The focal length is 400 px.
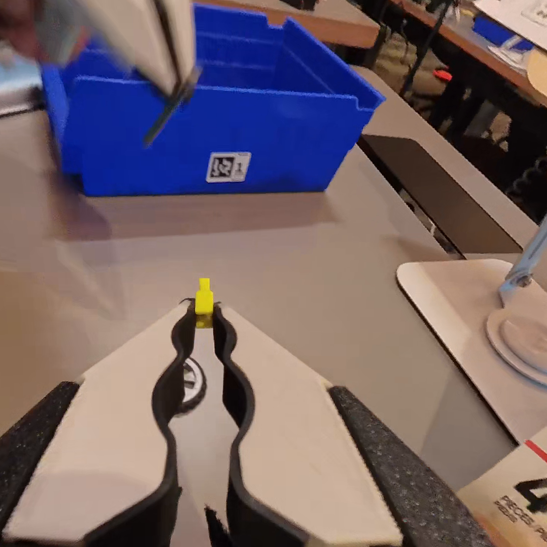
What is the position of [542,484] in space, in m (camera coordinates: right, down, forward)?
(0.125, 0.101, 0.197)

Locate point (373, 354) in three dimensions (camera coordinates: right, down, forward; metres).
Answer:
(0.077, 0.068, 0.328)

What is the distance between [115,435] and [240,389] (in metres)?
0.03

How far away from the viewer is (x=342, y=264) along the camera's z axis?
40.6 cm

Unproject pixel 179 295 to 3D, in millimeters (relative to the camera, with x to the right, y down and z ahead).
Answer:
(-75, 19, 312)

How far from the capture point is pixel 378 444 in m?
0.08

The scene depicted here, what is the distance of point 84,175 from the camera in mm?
348

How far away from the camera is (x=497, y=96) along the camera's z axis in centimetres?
208.5

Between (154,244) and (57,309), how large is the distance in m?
0.11

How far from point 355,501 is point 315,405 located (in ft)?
0.08

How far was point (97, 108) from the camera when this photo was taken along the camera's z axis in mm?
313

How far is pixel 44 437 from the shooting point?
6.9 cm

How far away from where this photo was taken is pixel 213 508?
0.20m

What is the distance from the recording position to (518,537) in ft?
0.64

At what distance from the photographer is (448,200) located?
1.870 feet
